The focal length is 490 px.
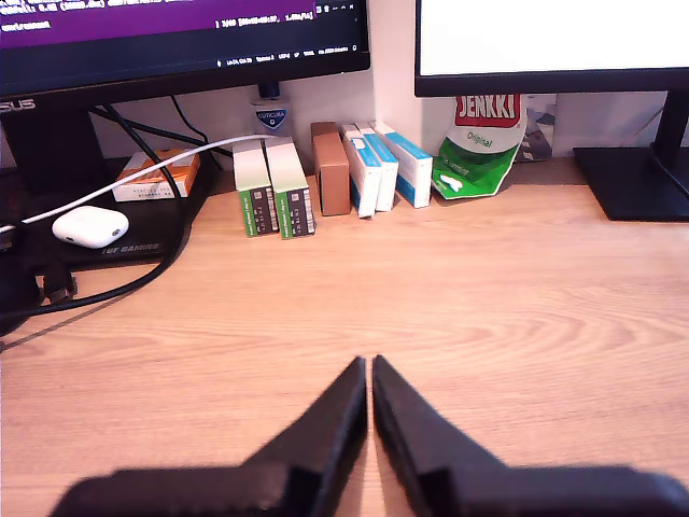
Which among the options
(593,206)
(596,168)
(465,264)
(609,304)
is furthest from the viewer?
(596,168)

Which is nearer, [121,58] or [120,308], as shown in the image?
[120,308]

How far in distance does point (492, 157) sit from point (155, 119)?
389 mm

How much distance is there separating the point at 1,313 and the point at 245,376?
0.188 m

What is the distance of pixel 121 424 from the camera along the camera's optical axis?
27.8cm

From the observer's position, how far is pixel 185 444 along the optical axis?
264 millimetres

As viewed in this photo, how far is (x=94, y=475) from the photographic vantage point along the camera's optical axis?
9.88 inches

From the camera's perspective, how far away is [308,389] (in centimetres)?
29.2

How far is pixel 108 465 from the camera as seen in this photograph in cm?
25.5

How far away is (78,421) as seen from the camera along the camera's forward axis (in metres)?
0.282

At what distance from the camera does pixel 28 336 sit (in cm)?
35.1

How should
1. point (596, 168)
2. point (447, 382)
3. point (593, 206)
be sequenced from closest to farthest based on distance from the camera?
point (447, 382), point (593, 206), point (596, 168)

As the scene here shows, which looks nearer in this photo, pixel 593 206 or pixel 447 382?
pixel 447 382

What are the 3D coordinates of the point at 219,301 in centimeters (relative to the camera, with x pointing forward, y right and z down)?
(37.6, -10.6, 2.5)

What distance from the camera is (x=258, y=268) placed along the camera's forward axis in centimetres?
41.2

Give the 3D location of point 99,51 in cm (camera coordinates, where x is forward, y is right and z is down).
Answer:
(41.1, -21.6, -18.3)

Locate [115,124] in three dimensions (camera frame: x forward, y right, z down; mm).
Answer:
(575, -283, -169)

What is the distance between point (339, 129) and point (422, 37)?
181mm

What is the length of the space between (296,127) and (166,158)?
158 mm

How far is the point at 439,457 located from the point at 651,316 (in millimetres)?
310

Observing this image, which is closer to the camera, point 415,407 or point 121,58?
point 415,407

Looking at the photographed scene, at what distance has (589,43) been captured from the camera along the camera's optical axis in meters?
0.425

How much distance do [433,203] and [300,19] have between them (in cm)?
21.9
